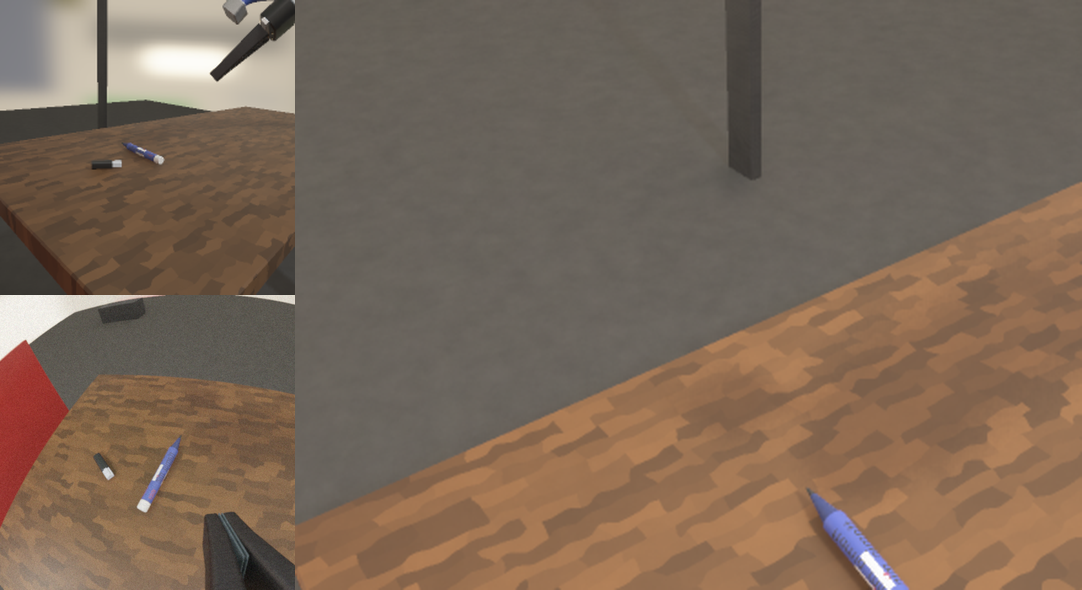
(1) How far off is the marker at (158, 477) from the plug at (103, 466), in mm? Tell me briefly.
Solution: Estimated: 90 mm.
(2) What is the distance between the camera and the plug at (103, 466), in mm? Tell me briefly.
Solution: That's 295 mm.
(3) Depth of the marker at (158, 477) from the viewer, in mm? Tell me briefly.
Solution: Estimated at 262 mm.
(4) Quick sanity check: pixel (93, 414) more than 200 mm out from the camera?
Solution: yes
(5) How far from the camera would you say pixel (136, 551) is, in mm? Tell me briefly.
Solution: That's 221 mm.
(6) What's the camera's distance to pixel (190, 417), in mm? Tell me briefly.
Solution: Its depth is about 331 mm.
